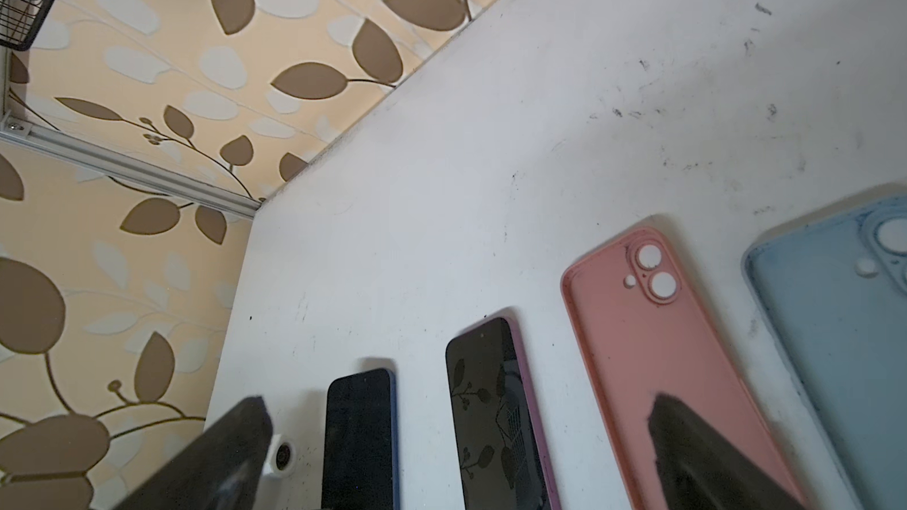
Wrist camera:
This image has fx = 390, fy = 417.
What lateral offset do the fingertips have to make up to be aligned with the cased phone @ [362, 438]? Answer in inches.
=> Left 3 inches
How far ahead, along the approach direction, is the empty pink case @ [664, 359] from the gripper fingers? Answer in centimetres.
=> 9 centimetres
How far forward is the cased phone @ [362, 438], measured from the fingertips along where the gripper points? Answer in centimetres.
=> 17 centimetres
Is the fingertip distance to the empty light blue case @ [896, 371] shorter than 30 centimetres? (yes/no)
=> Yes
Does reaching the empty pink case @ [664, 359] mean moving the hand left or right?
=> Right
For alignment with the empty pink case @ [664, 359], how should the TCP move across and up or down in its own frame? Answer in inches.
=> Right 4 inches, down 3 inches
